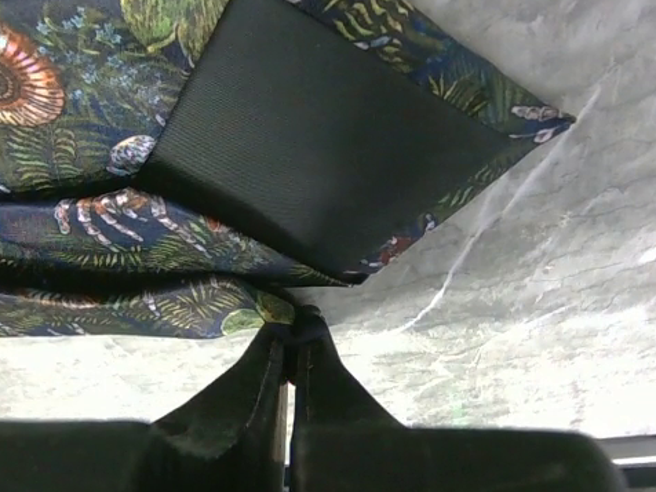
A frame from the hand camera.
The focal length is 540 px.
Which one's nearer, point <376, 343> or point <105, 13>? point <105, 13>
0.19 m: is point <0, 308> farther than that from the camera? no
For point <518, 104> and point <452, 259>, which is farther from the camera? point <452, 259>
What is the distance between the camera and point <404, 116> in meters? 0.089
